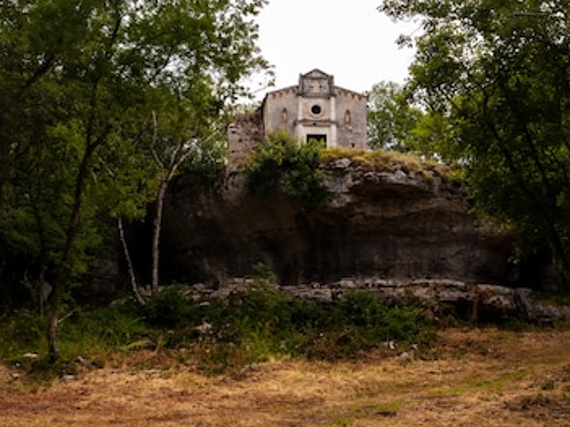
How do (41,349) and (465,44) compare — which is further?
(41,349)

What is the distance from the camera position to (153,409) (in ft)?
36.3

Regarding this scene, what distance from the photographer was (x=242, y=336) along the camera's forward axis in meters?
17.9

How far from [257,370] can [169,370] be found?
80.0 inches

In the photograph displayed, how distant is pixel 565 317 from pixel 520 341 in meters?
4.64

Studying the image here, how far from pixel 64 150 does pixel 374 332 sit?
10056 millimetres

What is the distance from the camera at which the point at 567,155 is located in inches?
477

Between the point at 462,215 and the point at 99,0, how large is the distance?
1888 centimetres

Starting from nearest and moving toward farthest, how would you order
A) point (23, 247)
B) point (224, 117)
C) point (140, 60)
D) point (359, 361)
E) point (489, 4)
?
point (489, 4) → point (140, 60) → point (359, 361) → point (224, 117) → point (23, 247)

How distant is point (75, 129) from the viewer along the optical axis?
50.7 ft

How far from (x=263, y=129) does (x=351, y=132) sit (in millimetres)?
5359

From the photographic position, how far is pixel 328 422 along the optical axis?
9.79 m

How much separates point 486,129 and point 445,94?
3.36ft

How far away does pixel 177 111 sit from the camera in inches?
552

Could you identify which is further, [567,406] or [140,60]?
[140,60]

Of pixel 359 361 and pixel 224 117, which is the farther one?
pixel 224 117

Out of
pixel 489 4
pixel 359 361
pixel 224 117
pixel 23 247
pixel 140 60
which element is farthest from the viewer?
pixel 23 247

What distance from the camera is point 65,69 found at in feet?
44.7

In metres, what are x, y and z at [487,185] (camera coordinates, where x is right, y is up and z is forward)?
(3.99, 0.55, 12.41)

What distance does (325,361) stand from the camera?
16283 millimetres

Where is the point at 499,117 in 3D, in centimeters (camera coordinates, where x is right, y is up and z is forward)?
(380, 171, 1112)

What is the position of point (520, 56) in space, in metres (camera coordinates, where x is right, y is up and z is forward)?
(3.84, 2.57, 10.17)

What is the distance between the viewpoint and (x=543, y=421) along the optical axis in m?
9.58
